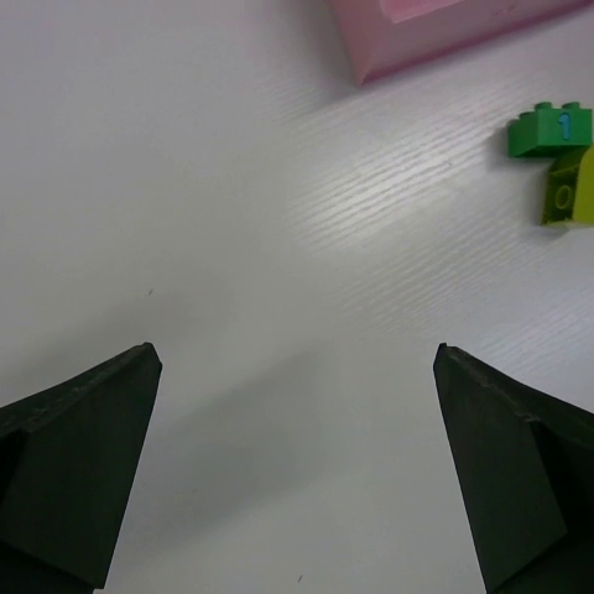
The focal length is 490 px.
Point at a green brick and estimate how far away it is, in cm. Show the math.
Position in the image: (550, 130)
Edges: (550, 103), (550, 157)
Apparent size = 157 - 103 = 54 px
Physical size ≈ 3.0 cm
Distance = focal length × physical size / apparent size = 490 × 3.0 / 54 = 27.2 cm
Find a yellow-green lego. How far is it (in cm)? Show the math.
Position in the image: (579, 186)
Edges: (575, 226), (585, 149)
Apparent size = √((585 - 575)² + (226 - 149)²) = 78 px
Physical size ≈ 4.1 cm
Distance = focal length × physical size / apparent size = 490 × 4.1 / 78 = 25.8 cm
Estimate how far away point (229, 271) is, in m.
0.268
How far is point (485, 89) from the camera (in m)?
0.277
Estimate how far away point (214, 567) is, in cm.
27.7
